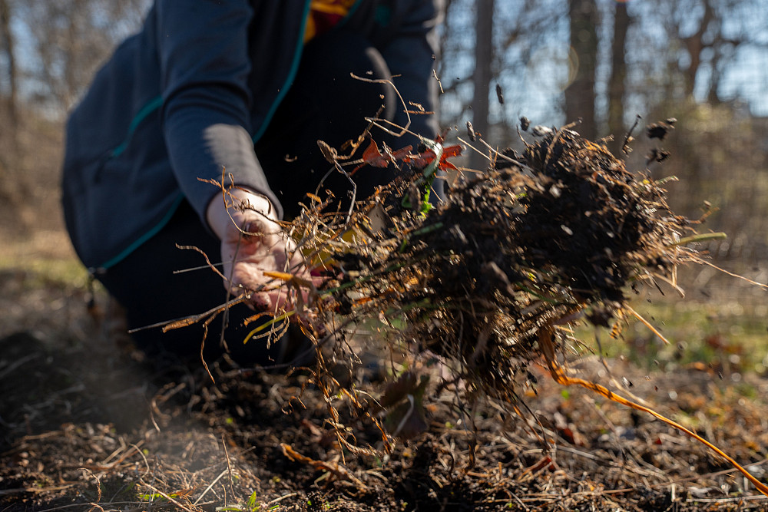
For the clump of soil located at (x=498, y=265), the width is 20.4cm.
The image puts the clump of soil located at (x=498, y=265) at a depth of 58.0cm.
